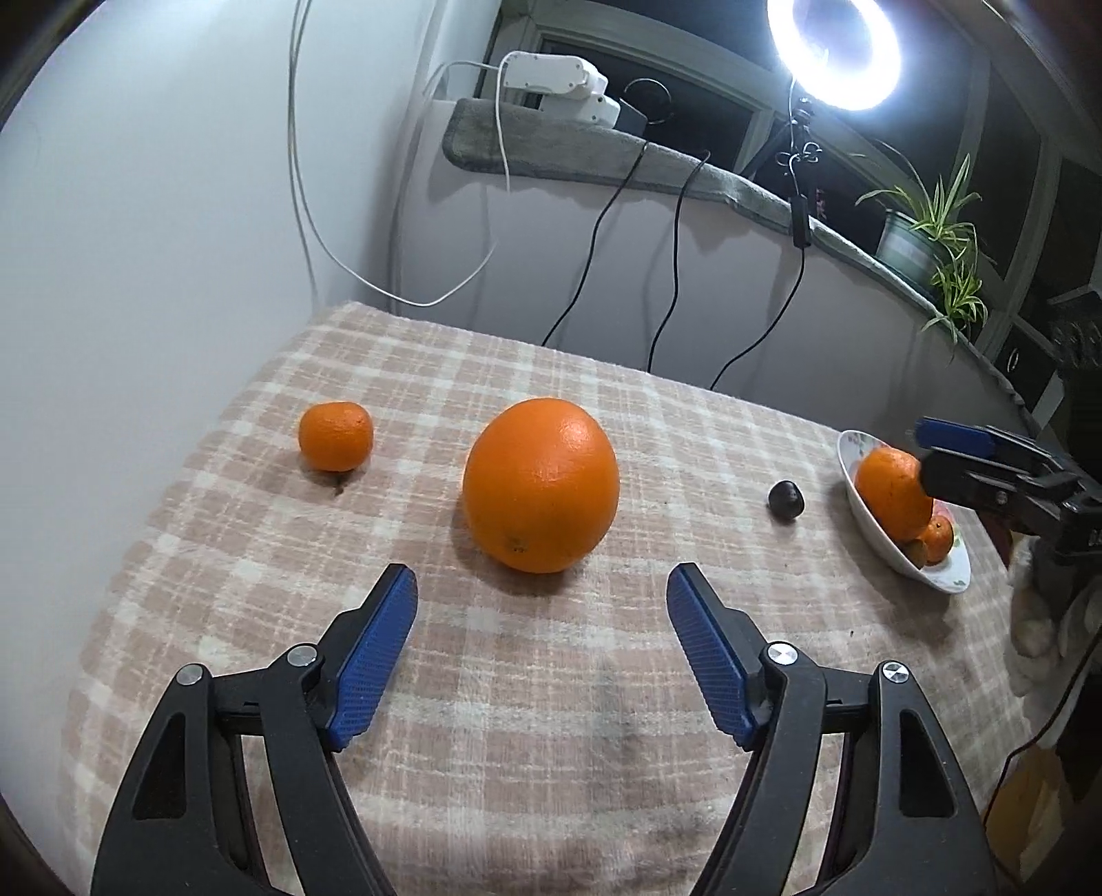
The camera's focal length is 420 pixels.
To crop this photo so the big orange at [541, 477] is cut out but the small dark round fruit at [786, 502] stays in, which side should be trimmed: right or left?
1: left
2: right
1
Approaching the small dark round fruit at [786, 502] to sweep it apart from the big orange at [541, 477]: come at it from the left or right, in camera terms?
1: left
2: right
1
